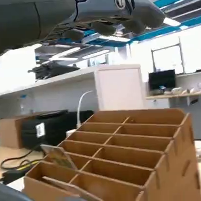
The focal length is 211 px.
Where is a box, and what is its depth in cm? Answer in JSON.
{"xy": [133, 152], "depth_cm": 25.7}
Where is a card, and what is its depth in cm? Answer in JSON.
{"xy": [57, 154], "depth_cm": 28.8}
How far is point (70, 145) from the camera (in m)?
0.336
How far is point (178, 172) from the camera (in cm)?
23.3
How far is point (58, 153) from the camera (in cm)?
28.6
